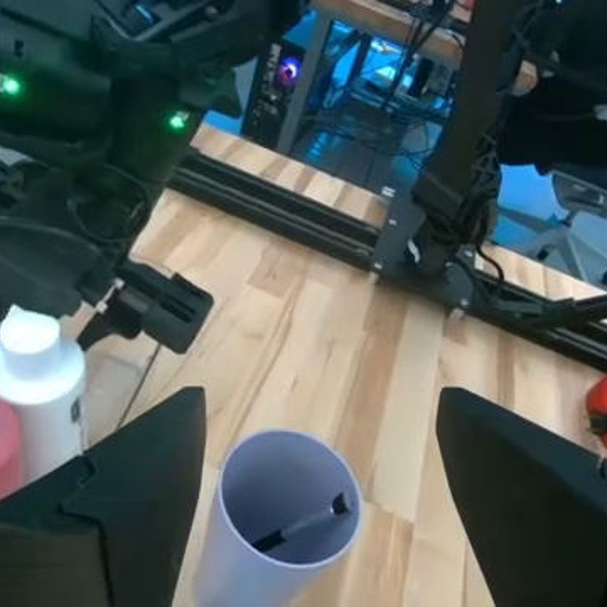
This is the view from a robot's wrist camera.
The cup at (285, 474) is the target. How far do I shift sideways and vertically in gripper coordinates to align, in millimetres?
Aligning the claw with the cup at (285, 474) in gripper coordinates takes 9 mm to the left and 144 mm down.
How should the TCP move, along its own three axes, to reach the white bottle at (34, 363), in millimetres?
It's 132 mm to the left, 61 mm down and 145 mm forward in the gripper's frame.
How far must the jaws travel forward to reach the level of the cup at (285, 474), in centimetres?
Still 17.0 cm.
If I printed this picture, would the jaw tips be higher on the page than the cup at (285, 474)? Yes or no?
Yes.
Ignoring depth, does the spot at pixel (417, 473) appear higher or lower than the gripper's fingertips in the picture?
The spot at pixel (417, 473) is lower in the picture.
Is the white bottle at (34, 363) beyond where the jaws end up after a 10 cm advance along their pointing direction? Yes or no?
Yes
